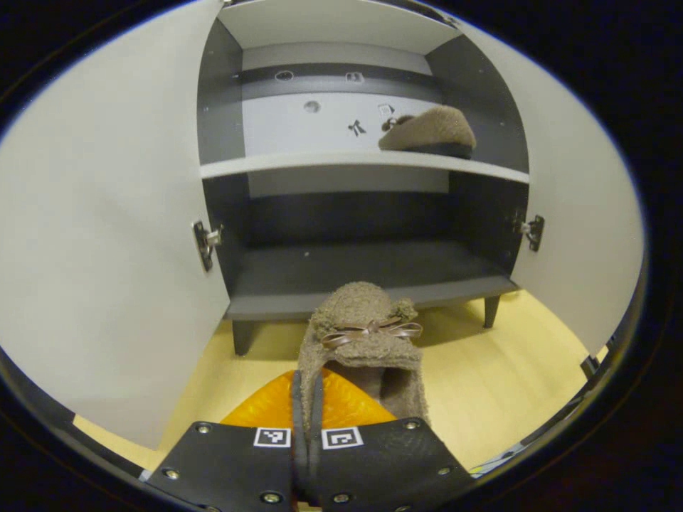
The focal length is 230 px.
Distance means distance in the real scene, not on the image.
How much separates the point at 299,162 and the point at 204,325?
0.192 m

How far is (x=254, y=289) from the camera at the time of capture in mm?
272

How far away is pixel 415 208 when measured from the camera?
46.0 centimetres

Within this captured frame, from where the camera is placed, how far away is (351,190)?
42.8 centimetres

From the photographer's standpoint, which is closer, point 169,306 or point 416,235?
point 169,306

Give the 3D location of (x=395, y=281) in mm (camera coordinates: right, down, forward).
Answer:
(74, 38, 299)

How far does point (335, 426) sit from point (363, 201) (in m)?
0.425

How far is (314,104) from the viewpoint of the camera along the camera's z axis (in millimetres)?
380

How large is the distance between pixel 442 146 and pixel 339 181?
23.4 centimetres

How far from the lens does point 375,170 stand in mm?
416

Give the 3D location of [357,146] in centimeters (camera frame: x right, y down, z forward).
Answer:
(4.2, -25.8, 42.7)

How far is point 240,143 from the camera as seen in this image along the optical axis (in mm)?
374

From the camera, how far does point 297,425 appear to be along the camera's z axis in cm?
7.0

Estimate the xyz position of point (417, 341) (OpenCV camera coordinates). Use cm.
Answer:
(13.3, 16.1, 34.4)

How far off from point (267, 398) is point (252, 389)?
216mm

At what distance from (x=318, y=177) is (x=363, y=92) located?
25.1cm

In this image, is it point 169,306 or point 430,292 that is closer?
point 169,306

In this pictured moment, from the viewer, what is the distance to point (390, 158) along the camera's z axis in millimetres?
187

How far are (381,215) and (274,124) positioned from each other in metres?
0.321

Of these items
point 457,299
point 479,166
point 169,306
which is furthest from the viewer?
point 457,299

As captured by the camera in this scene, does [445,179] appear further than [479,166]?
Yes

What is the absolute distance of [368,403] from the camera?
0.298ft

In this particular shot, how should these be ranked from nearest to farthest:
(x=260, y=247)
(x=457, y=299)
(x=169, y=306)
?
(x=169, y=306) < (x=457, y=299) < (x=260, y=247)
